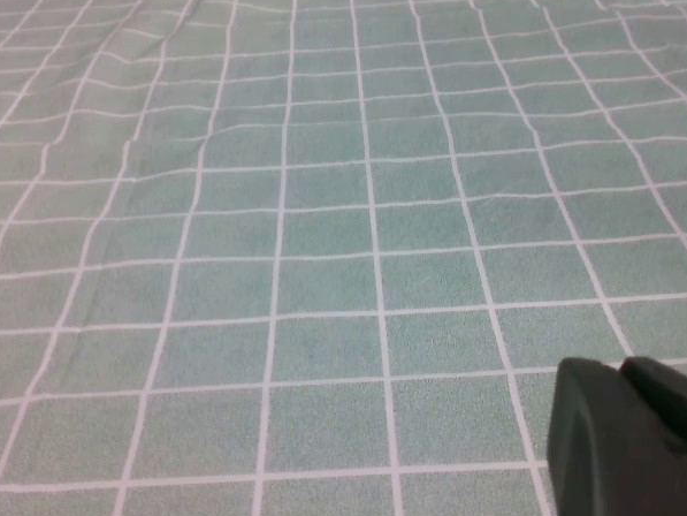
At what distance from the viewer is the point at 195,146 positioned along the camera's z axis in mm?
399

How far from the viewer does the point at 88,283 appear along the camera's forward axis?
1.045ft

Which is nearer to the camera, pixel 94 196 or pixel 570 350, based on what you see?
pixel 570 350

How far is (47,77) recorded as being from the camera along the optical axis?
476 millimetres

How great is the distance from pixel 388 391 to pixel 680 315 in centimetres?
12.4

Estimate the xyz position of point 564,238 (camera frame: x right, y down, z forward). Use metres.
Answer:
(0.102, -0.009, 0.322)

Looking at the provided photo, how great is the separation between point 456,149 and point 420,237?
0.078 meters

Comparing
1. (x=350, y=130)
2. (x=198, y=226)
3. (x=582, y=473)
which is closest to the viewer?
(x=582, y=473)

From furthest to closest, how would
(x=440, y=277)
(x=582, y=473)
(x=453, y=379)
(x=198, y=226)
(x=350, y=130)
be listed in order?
(x=350, y=130), (x=198, y=226), (x=440, y=277), (x=453, y=379), (x=582, y=473)

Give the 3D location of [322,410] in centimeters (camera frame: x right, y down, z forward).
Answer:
(-0.8, 5.7, 26.0)

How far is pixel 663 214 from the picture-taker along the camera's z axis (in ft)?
1.085

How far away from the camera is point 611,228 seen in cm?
32.5

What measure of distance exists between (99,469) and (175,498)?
0.032 metres

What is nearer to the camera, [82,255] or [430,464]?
[430,464]

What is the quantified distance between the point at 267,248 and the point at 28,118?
0.679ft

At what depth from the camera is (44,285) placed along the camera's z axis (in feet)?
1.047

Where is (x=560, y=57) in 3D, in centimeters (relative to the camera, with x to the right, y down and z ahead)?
(14.2, -13.1, 45.9)

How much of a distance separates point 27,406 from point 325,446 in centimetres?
11.8

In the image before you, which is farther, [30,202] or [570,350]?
[30,202]

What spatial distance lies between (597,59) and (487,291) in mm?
233

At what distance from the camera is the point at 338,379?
27.0 centimetres

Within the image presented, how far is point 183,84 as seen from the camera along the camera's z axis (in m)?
0.457

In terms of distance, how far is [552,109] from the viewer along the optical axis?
40.8 cm
